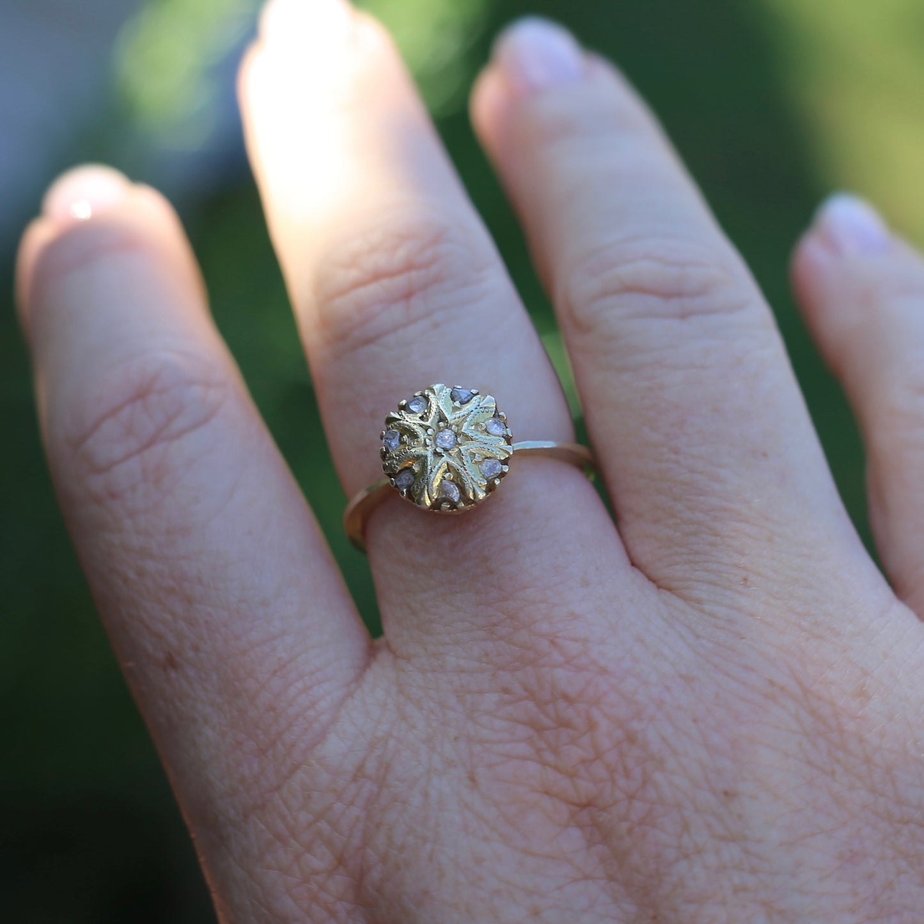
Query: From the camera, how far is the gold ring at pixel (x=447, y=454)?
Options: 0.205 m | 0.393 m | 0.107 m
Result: 0.107 m
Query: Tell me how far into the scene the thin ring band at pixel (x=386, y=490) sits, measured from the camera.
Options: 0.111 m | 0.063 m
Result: 0.111 m
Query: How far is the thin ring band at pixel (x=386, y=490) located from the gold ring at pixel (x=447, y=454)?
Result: 0.007 m
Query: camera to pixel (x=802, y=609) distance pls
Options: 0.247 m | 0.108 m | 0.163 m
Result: 0.108 m
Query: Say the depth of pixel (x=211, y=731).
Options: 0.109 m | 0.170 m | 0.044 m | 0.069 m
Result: 0.109 m
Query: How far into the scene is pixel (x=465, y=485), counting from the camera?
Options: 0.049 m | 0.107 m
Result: 0.107 m
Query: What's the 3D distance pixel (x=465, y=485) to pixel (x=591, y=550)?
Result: 0.012 m
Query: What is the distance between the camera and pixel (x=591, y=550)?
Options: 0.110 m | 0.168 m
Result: 0.110 m
